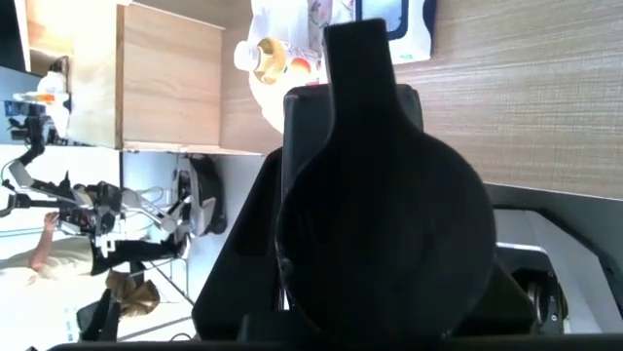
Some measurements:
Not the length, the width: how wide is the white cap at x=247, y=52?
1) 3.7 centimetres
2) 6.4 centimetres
1

